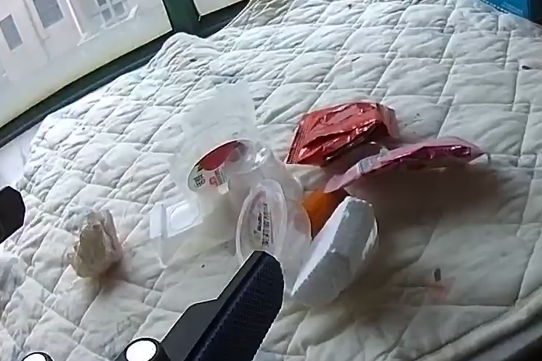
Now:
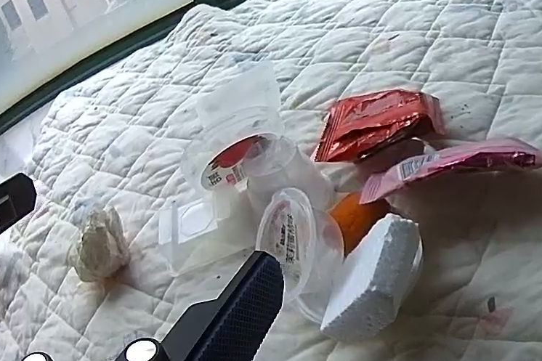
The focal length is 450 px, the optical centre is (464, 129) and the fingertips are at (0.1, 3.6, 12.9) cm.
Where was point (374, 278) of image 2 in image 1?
[333, 243]
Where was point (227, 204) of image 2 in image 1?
[210, 202]
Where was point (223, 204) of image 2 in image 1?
[207, 203]
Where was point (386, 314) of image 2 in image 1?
[344, 274]
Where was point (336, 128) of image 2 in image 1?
[304, 136]
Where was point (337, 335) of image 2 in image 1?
[305, 301]
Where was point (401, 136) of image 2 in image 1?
[361, 140]
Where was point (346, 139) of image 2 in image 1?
[313, 145]
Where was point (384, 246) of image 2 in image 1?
[342, 220]
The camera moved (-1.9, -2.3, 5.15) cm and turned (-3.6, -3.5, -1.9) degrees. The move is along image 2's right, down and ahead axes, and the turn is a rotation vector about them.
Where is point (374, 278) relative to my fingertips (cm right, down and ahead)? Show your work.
Same point in image 1: (333, 243)
Lens distortion: small
With the camera's turn undone = (333, 243) rotated by (3.6, 3.5, 1.9) degrees = (361, 208)
Shift in y = 208 - 278 = -70 px
Pixels from centre = 208 - 129 = 79 px
Depth = (focal length * move down - pixels from centre * move ahead) / shift = (450 * (-2.3) - 79 * 5.15) / (-70) = (-1035 - 406.85) / (-70) = -1441.85 / (-70) = 20.6 cm
Right of the camera ≈ -4.4 cm
Down from the camera ≈ 7.2 cm
From the fingertips = (right, down, depth) - fingertips = (-4.4, 7.2, 20.6) - (0.1, 3.6, 12.9) = (-4.5, 3.6, 7.7) cm
Would closing now pinch that exact spot? no
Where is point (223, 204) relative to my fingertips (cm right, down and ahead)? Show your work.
Same point in image 1: (207, 203)
Lens distortion: large, but it mostly cancels out here
With the camera's turn undone = (207, 203) rotated by (3.6, 3.5, 1.9) degrees = (242, 165)
Shift in y = 165 - 204 = -39 px
Pixels from centre = 165 - 129 = 36 px
Depth = (focal length * move down - pixels from centre * move ahead) / shift = (450 * (-2.3) - 36 * 5.15) / (-39) = (-1035 - 185.4) / (-39) = -1220.4 / (-39) = 31.3 cm
Right of the camera ≈ -19.0 cm
Down from the camera ≈ 5.9 cm
From the fingertips = (right, down, depth) - fingertips = (-19.0, 5.9, 31.3) - (0.1, 3.6, 12.9) = (-19.1, 2.3, 18.4) cm
Would closing now pinch that exact spot? no
